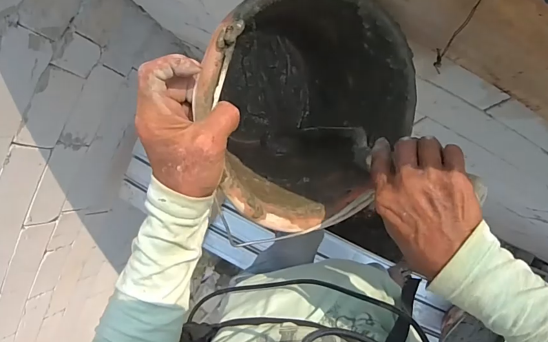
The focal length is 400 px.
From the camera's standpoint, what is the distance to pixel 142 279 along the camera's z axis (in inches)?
12.92

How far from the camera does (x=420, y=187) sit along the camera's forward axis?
299 mm

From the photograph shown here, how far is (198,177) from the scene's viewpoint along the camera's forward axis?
0.987ft

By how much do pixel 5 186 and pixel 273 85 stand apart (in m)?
0.922

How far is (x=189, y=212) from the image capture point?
31.4 centimetres

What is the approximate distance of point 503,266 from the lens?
0.266 metres

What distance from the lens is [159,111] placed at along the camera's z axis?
0.286 meters

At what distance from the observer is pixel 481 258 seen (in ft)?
0.887

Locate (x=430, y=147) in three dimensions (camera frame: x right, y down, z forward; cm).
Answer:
(13.5, -1.9, 32.3)

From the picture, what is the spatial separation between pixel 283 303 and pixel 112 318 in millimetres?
216

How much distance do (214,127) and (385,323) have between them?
348mm

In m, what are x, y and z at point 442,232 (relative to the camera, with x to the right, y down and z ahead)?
(0.131, 0.050, 0.287)

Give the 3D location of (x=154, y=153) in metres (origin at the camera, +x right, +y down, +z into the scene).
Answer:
(-0.092, -0.013, 0.296)

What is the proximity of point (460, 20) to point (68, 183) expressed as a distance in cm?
137.6

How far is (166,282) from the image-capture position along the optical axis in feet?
1.111

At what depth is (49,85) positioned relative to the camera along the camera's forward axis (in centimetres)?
96.1
